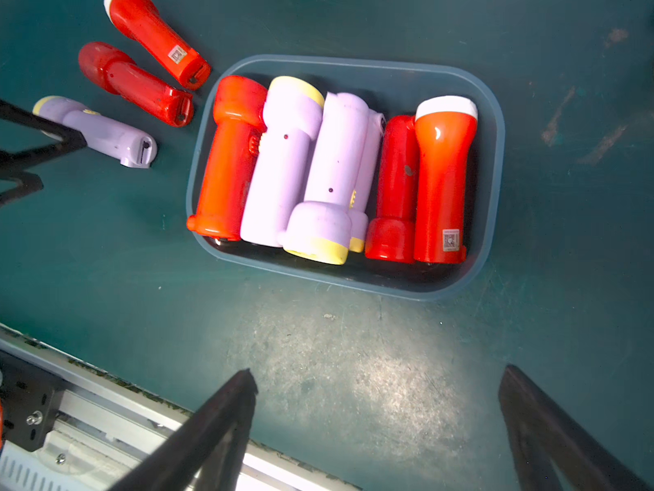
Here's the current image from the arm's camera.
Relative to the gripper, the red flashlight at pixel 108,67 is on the left.
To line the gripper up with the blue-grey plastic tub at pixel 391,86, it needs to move 18 millimeters to the right.
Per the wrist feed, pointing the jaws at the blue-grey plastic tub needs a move up.
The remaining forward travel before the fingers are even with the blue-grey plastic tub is 194 millimeters.
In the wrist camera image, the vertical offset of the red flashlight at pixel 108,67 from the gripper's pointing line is 105 millimeters up.
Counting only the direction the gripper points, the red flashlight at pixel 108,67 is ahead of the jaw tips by 267 millimeters.
